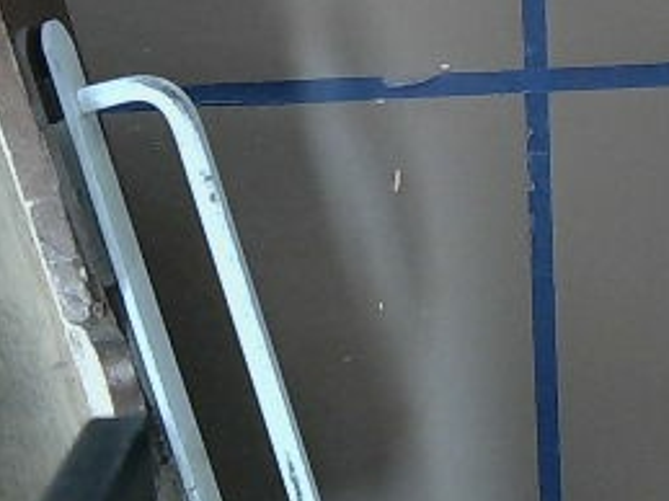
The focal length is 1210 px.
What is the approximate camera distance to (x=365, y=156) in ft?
1.628

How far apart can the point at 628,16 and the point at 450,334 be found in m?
0.151

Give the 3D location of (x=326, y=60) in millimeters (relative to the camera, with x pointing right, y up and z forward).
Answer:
(-3, 77, 490)

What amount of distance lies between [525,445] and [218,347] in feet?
0.446

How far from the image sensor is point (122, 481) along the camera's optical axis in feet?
0.440

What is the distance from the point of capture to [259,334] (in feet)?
1.165

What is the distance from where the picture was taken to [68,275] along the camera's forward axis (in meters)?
0.322

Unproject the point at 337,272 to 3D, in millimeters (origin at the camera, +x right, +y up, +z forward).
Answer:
(1, -9, 507)

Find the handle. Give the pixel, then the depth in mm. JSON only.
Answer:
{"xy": [215, 362], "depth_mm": 517}

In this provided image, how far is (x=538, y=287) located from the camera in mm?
503

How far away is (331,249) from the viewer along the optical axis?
19.87 inches

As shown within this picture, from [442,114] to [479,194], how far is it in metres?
0.036

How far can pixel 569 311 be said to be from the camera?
1.653 ft

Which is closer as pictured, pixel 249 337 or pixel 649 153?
pixel 249 337

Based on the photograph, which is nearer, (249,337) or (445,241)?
(249,337)

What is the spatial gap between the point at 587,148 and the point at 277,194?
12.9cm

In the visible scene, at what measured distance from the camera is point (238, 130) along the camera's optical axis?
0.497 m
